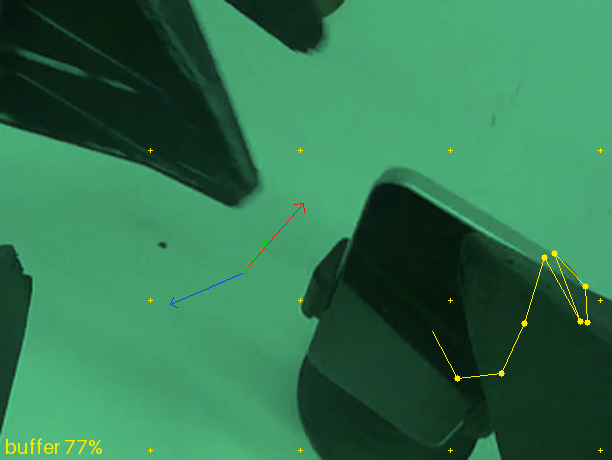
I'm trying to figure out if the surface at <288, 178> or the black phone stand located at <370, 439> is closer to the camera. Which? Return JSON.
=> {"estimate": "black phone stand located at <370, 439>"}
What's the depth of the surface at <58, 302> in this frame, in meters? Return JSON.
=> {"estimate_m": 0.471}
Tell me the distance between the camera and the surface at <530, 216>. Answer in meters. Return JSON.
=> {"estimate_m": 0.547}
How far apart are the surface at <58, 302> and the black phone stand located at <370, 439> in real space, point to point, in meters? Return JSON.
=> {"estimate_m": 0.211}
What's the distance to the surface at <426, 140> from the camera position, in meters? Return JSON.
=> {"estimate_m": 0.565}
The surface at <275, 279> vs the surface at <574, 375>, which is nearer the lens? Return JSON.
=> {"estimate": "surface at <574, 375>"}
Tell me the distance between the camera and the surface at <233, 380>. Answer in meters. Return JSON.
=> {"estimate_m": 0.465}
